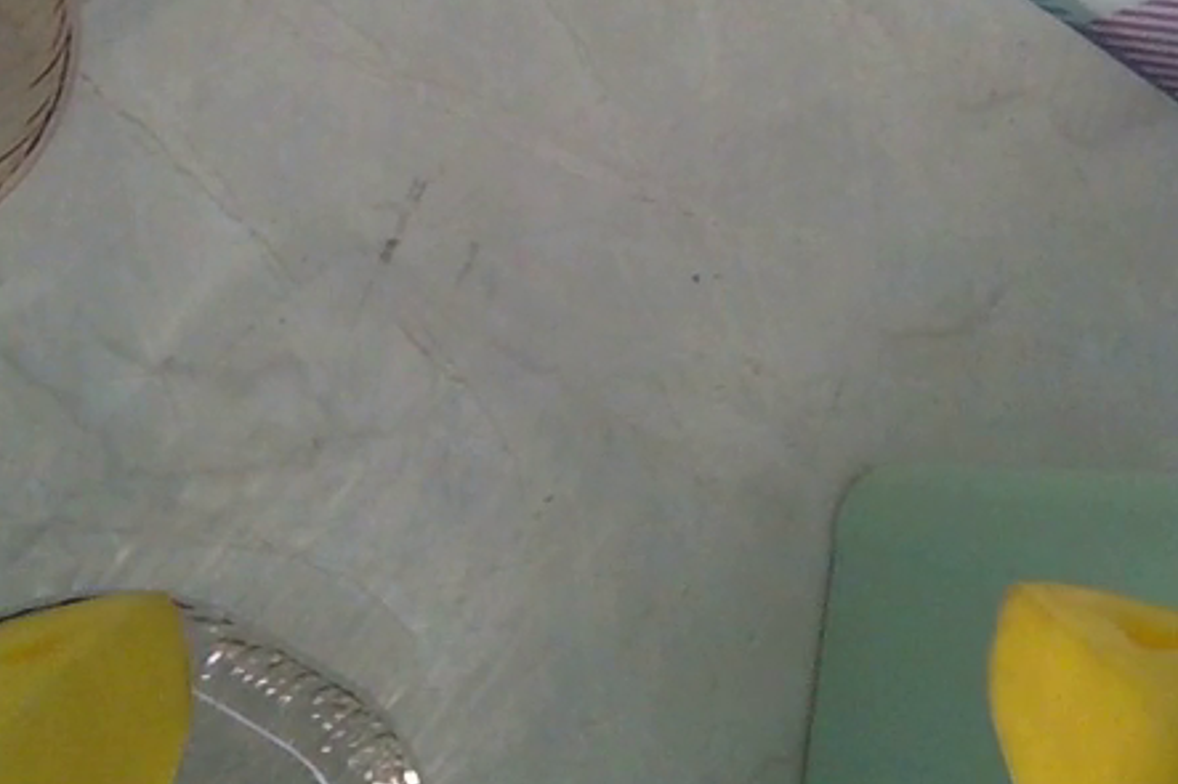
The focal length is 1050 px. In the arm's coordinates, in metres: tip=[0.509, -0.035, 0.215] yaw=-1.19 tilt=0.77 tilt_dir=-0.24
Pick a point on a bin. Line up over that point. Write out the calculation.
Bin: pixel (1072, 538)
Where the gripper would land: (207, 493)
Error right in the image: about 0.180 m
Error up in the image: about -0.012 m
Image right, in the arm's axes = (cos(yaw), sin(yaw)) = (cos(-1.19), sin(-1.19)) = (0.372, -0.928)
Image up, in the arm's axes = (-sin(yaw), cos(yaw)) = (0.928, 0.372)
Move = error right * image right + error up * image up = 0.180 * (0.372, -0.928) + (-0.012) * (0.928, 0.372) = (0.056, -0.172) m
Goal = tip + move = (0.509, -0.035) + (0.056, -0.172) = (0.565, -0.207) m
Length of the move = sqrt(0.056^2 + (-0.172)^2) = 0.181 m
Lined up to begin with (within 0.02 m)? 0.181 >= 0.02, so no
